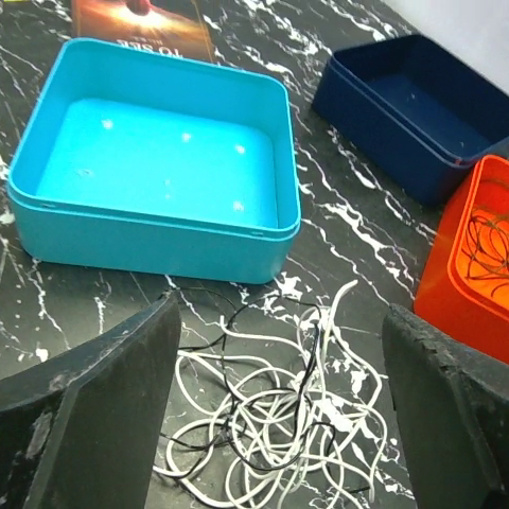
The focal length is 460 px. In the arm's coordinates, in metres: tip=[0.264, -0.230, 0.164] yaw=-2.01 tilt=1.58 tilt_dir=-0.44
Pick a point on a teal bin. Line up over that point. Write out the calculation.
Teal bin: at (153, 185)
Where the gripper would land: (206, 452)
Gap right in the picture ≈ -0.065 m
Gap up in the picture ≈ 0.200 m
Picture right, in the arm's axes = (cos(yaw), sin(yaw)) = (cos(-2.01), sin(-2.01)) = (-0.425, -0.905)
Picture up, in the arm's axes = (-sin(yaw), cos(yaw)) = (0.905, -0.425)
Move = gap right * picture right + gap up * picture up = -0.065 * (-0.425, -0.905) + 0.200 * (0.905, -0.425) = (0.209, -0.026) m
New position = tip + move = (0.264, -0.230) + (0.209, -0.026) = (0.473, -0.256) m
Distance to move = sqrt(0.209^2 + (-0.026)^2) = 0.211 m
Lined up already (within 0.02 m)? 0.211 >= 0.02, so no
